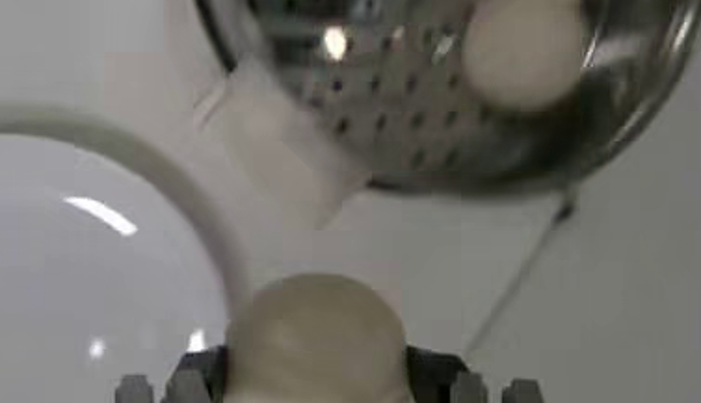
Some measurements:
Distance of the steamer near (x=450, y=25) from the lens (m)?
0.380 m
Let me know whether the spot at pixel (x=423, y=270) is farther from the camera than 0.88 m. Answer yes or no.
No
Is the spot at pixel (x=616, y=316) out past 1 m from the camera? Answer yes or no.
No
What's the camera's distance to the spot at pixel (x=543, y=121) (m)?
0.382 m
The spot at pixel (x=662, y=15) — depth (m)?
0.363 m
